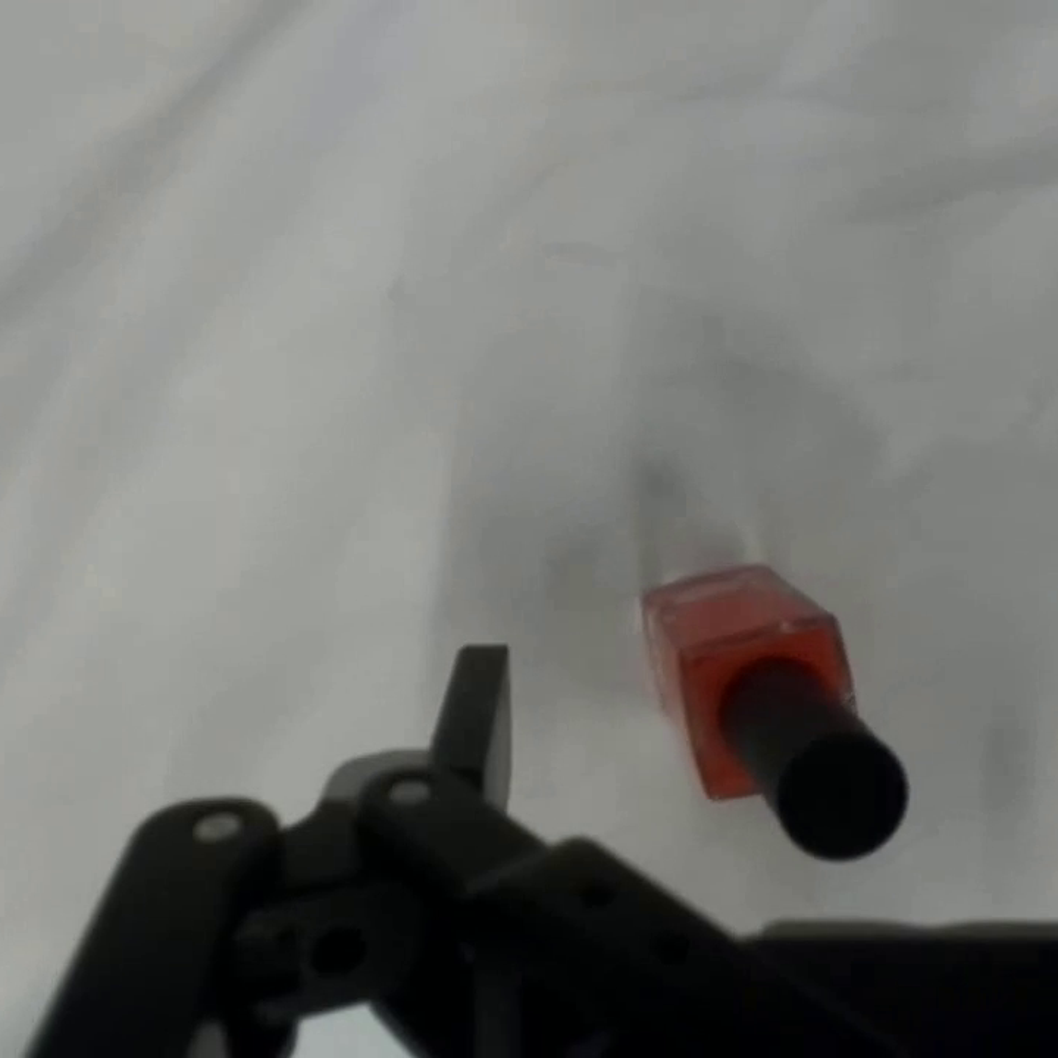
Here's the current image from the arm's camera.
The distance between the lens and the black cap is 137 millimetres.
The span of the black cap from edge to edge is 16 millimetres.
